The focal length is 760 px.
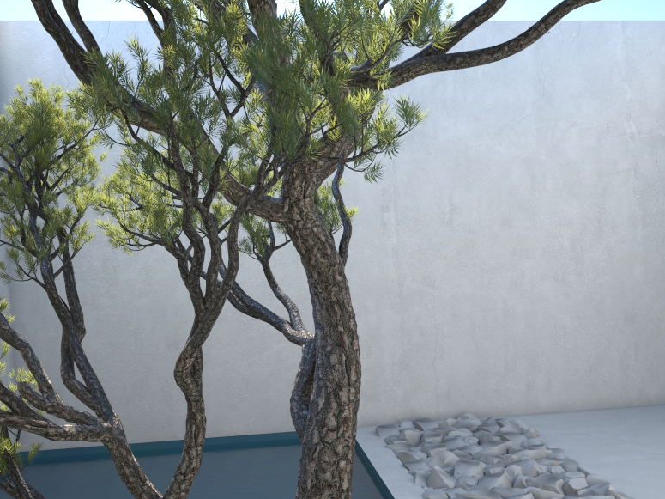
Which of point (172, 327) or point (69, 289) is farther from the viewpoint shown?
point (172, 327)

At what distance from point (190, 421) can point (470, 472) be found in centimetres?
222

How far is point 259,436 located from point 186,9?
3.78 m

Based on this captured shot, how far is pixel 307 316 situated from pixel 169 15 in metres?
3.31

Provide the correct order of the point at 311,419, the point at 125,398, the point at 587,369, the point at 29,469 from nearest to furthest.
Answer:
the point at 311,419
the point at 29,469
the point at 125,398
the point at 587,369

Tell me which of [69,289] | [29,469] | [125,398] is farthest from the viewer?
[125,398]

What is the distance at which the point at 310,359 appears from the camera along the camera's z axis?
7.55 ft

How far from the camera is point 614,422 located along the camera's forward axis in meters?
4.94

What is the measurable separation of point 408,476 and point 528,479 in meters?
0.62

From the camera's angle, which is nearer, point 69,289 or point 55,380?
point 69,289

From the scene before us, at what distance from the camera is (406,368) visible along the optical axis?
5.19 metres

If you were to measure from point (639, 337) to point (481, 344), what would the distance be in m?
1.18

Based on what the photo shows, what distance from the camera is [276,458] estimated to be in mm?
4612

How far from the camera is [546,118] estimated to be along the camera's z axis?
5339mm

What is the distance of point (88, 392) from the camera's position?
2256mm

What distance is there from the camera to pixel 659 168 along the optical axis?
5439mm

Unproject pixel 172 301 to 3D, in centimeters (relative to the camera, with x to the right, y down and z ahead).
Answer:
(-106, 35, 500)

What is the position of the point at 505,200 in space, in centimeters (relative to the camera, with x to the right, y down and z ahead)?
(121, -34, 529)

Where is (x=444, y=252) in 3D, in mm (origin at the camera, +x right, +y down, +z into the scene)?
(777, 18, 5236)

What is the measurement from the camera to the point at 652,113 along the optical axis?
5.44m

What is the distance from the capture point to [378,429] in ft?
16.0

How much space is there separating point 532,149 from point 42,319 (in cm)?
349

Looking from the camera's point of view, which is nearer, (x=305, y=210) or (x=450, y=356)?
(x=305, y=210)
